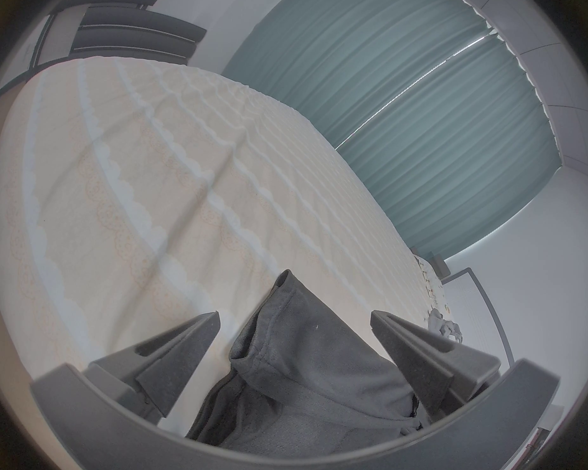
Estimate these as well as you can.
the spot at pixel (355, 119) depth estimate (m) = 1.239
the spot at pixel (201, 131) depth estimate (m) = 0.185
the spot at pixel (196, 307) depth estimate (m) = 0.098
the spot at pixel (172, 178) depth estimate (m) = 0.125
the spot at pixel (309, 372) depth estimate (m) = 0.113
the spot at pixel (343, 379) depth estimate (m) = 0.132
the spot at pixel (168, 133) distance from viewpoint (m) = 0.142
